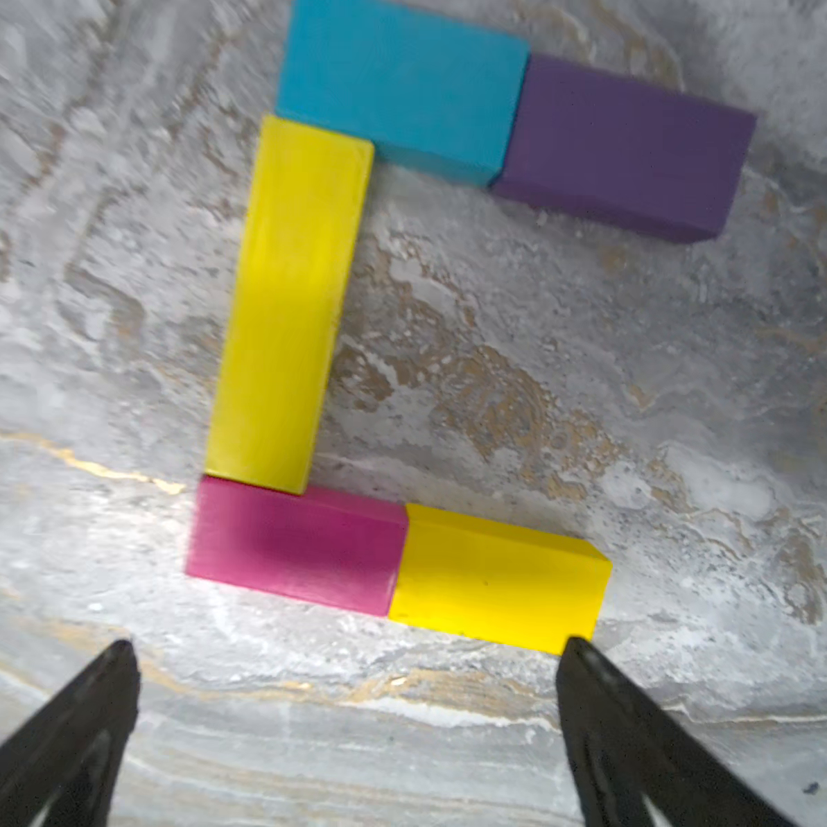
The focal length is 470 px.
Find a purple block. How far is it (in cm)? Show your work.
Pixel: (624, 146)
Edge pixels: (513, 122), (737, 186)
Apparent size = √((737 − 513)² + (186 − 122)²) = 233 px
Physical size ≈ 6.2 cm
Distance from the camera = focal length × physical size / apparent size = 470 × 6.2 / 233 = 12.5 cm
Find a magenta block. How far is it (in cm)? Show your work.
Pixel: (292, 547)
Edge pixels: (194, 520), (400, 562)
Apparent size = √((400 − 194)² + (562 − 520)²) = 210 px
Physical size ≈ 5.9 cm
Distance from the camera = focal length × physical size / apparent size = 470 × 5.9 / 210 = 13.2 cm
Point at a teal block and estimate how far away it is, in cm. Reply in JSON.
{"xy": [401, 89], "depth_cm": 11.8}
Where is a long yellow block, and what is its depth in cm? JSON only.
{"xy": [292, 304], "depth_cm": 12.4}
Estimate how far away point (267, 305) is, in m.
0.124
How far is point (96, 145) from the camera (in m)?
0.132
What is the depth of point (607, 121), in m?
0.121
